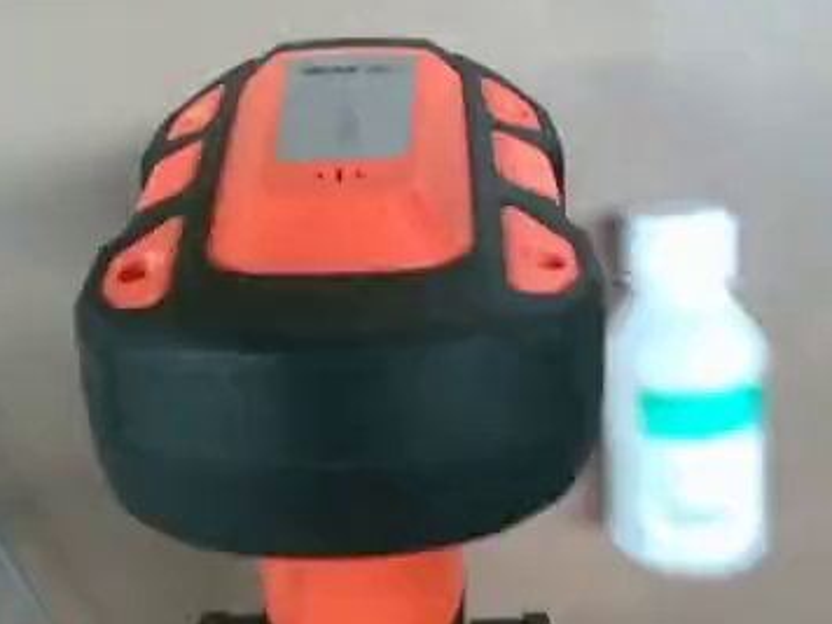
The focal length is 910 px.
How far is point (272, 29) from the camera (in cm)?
25.1
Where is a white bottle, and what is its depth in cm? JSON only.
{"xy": [688, 354], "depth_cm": 24.2}
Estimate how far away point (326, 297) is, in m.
0.087
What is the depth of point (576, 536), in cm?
30.2
